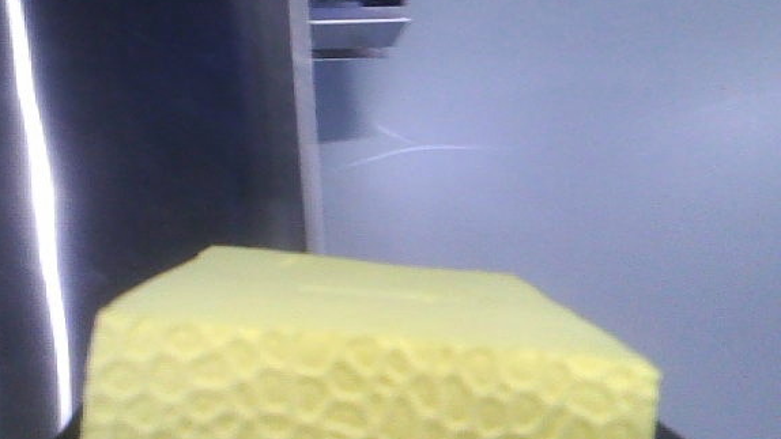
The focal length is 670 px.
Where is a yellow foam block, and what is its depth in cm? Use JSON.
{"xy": [313, 423], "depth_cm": 7.8}
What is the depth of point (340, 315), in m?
0.085
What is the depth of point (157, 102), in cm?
26.6
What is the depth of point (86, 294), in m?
0.261
